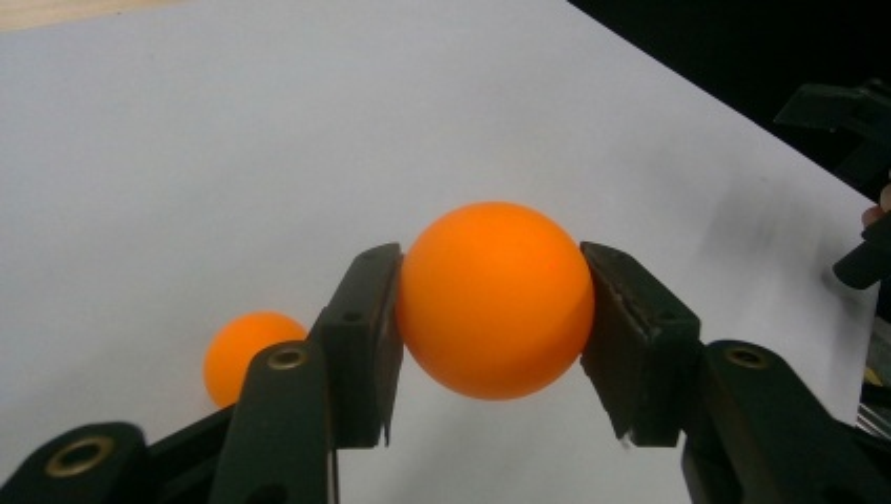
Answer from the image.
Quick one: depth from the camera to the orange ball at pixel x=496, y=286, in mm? 70
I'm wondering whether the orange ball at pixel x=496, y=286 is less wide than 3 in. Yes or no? yes
